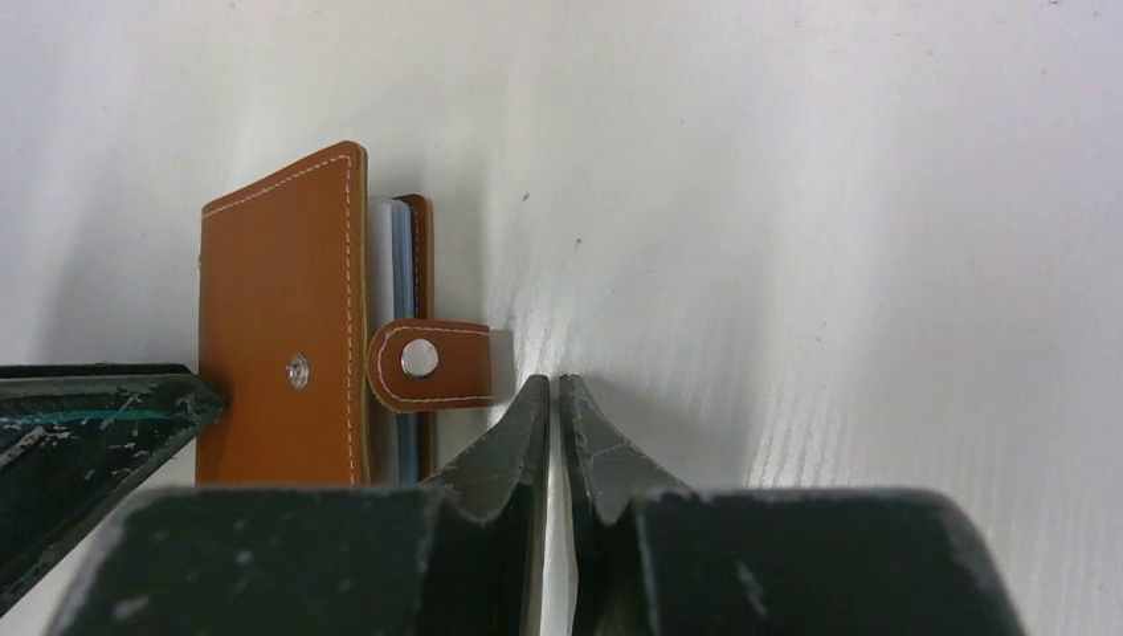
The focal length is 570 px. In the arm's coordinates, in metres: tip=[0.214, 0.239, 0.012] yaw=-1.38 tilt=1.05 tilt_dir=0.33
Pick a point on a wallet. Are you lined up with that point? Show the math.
Wallet: at (317, 367)
Where the gripper would land if lowered straight down: (556, 384)
Gap right in the image ~ -0.046 m
Gap up in the image ~ 0.003 m
Image right, in the arm's axes = (cos(yaw), sin(yaw)) = (cos(-1.38), sin(-1.38)) = (0.190, -0.982)
Image up, in the arm's axes = (-sin(yaw), cos(yaw)) = (0.982, 0.190)
Move = gap right * image right + gap up * image up = -0.046 * (0.190, -0.982) + 0.003 * (0.982, 0.190) = (-0.006, 0.046) m
Target = tip + move = (0.214, 0.239) + (-0.006, 0.046) = (0.208, 0.285) m
Length of the move = sqrt((-0.006)**2 + 0.046**2) = 0.046 m
Lined up (within 0.02 m)? 0.046 >= 0.02, so no
